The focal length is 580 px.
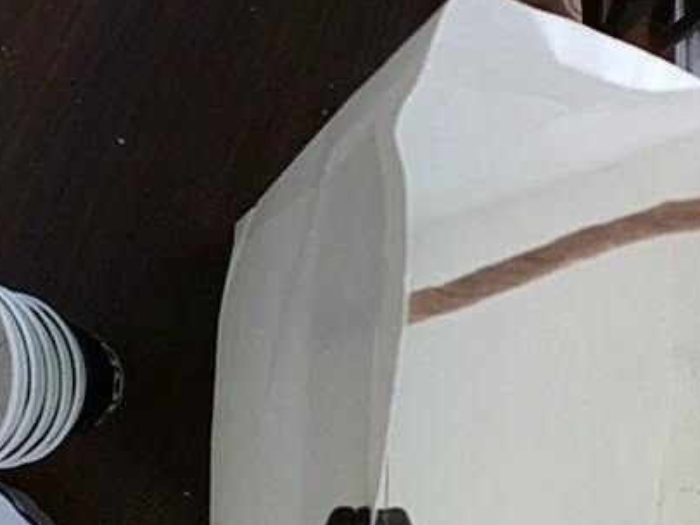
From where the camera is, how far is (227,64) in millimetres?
414

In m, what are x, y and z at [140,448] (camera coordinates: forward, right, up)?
(0.359, -0.139, -0.125)

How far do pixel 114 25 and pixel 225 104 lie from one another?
125 mm

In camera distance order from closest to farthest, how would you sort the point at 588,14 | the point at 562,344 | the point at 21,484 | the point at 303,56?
1. the point at 562,344
2. the point at 588,14
3. the point at 21,484
4. the point at 303,56

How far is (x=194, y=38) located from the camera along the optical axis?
41.7 cm

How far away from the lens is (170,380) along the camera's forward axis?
0.37 metres

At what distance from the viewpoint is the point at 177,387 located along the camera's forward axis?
14.51 inches

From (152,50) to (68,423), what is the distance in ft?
0.95

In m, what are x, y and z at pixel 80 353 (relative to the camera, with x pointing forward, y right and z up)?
(0.279, -0.140, -0.048)

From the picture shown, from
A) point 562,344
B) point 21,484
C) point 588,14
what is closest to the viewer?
point 562,344

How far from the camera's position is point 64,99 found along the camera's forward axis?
0.40 m

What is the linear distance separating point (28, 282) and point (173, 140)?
148mm

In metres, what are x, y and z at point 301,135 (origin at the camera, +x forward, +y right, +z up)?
(0.404, -0.034, 0.090)

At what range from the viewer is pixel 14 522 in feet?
1.08

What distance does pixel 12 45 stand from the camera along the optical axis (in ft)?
1.35

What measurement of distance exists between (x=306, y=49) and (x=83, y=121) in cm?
17.9

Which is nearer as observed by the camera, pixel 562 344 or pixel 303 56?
pixel 562 344

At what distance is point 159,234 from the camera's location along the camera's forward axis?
0.39 metres

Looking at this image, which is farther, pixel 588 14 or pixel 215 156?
pixel 215 156

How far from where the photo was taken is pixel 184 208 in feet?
1.28

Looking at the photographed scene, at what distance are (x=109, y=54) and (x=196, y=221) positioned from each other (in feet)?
0.53

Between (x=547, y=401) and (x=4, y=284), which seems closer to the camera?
(x=547, y=401)

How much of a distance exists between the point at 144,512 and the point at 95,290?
15.4 centimetres
